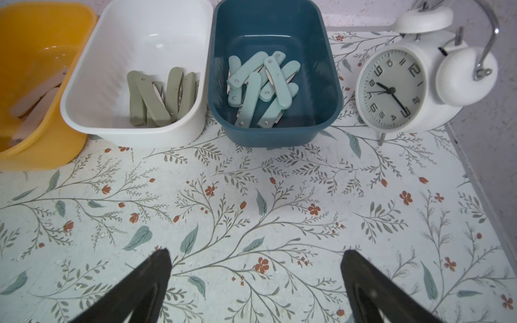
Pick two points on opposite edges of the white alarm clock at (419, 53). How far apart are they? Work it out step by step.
Actual size ≈ 11.6 cm
Opposite edges: (397, 19), (458, 111)
Size in the image = √((458 - 397)² + (111 - 19)²) = 110 px
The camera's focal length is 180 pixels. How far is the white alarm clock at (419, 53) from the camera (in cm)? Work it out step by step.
Depth = focal length · actual size / size in the image = 180 · 11.6 / 110 = 19.0 cm
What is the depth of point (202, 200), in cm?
23.9
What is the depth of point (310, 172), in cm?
25.6
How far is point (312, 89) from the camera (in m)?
0.29
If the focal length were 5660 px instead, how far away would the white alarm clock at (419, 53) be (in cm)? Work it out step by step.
Depth = focal length · actual size / size in the image = 5660 · 11.6 / 110 = 596.9 cm
